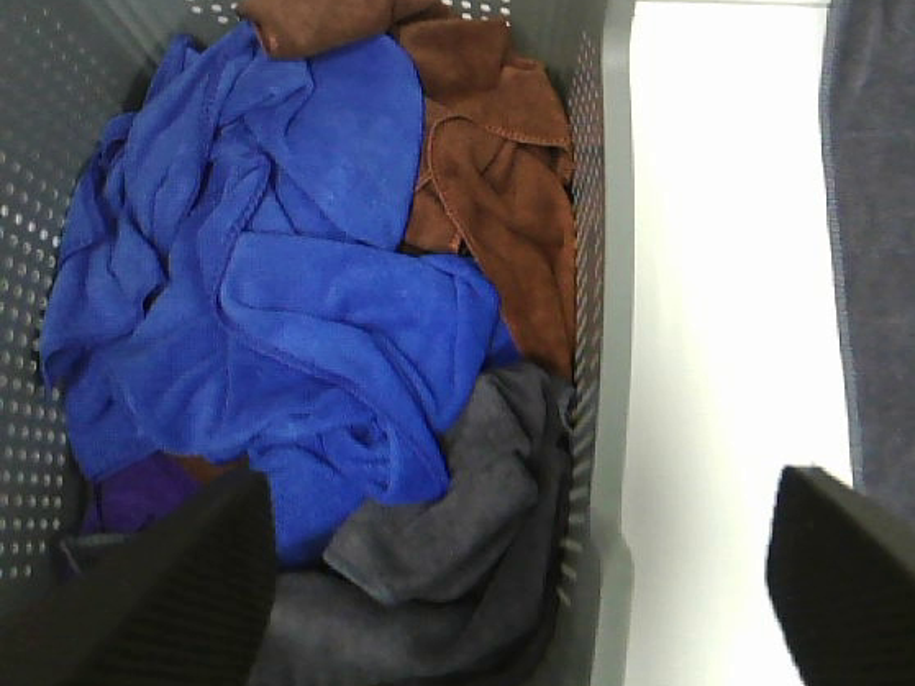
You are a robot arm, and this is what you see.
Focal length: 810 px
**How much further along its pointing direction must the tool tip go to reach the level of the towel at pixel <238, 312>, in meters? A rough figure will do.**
0.26 meters.

